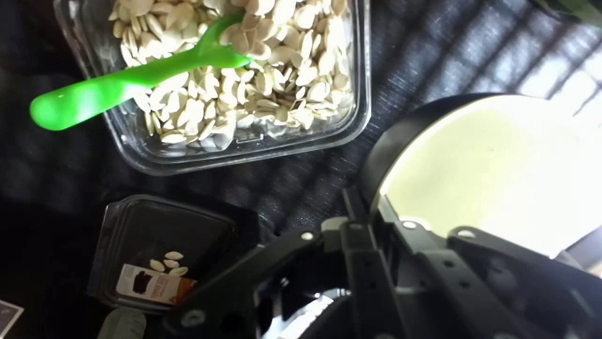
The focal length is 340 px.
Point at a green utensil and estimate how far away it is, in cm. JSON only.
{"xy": [103, 94], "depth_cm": 21.2}
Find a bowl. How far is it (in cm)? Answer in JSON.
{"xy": [479, 159], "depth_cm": 17.9}
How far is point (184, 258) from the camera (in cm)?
38.4
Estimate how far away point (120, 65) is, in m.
0.250
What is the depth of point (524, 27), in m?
0.292
